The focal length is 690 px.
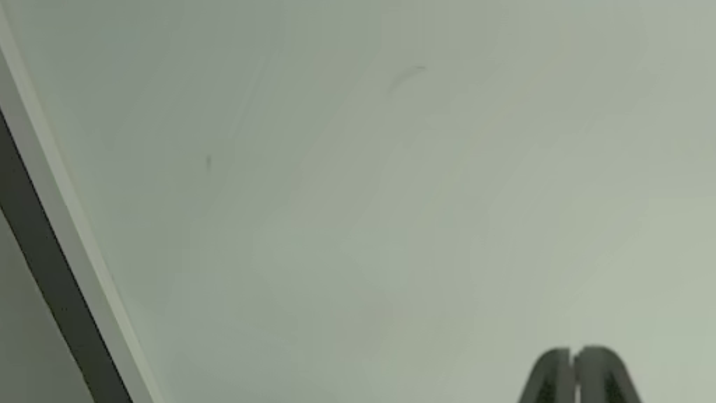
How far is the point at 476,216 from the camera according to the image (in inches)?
23.25

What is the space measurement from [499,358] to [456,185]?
0.185 metres

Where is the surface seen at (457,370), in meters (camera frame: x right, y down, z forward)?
(0.095, 0.165, 0.668)

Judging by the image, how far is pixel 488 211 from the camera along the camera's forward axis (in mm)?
586

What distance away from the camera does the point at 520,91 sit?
0.535 meters

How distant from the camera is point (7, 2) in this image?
628 mm

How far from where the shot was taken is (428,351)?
0.668 metres

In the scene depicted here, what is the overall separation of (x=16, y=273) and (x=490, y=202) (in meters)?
0.442

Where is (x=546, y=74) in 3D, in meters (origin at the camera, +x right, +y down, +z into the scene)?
(0.142, -0.098, 0.523)

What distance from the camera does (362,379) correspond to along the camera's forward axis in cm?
70.7

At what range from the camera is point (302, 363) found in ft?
2.350

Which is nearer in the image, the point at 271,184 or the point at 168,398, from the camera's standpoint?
the point at 271,184

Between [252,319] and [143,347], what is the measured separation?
13.0 cm

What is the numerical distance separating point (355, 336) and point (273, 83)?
246mm

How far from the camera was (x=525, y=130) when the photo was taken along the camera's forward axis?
54.7 cm

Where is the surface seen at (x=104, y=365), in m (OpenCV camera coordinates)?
(-0.253, 0.172, 0.777)

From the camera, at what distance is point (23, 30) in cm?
63.4

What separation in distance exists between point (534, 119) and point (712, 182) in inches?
6.12

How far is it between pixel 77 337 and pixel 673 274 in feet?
1.930
